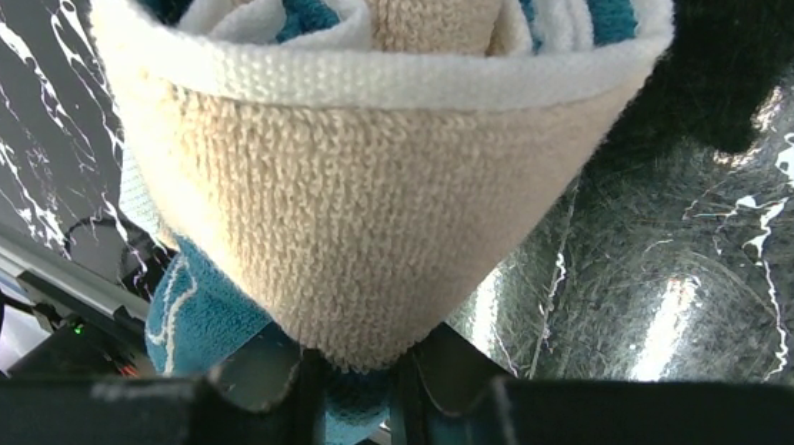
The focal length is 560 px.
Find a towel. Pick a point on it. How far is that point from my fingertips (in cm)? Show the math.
Where the fingertips would meet: pixel (360, 281), depth: about 14.9 cm
Towel: pixel (369, 60), depth: about 5.9 cm
Ahead = object depth - fingertip depth = 5.9 - 14.9 = -9.0 cm
Right of the fingertips: about 0.2 cm
Down from the fingertips: about -3.5 cm
Total distance = sqrt(ahead^2 + right^2 + down^2) = sqrt((-9.0)^2 + 0.2^2 + (-3.5)^2) = 9.7 cm
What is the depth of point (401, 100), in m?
0.06
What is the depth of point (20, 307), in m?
0.47
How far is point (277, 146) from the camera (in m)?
0.07
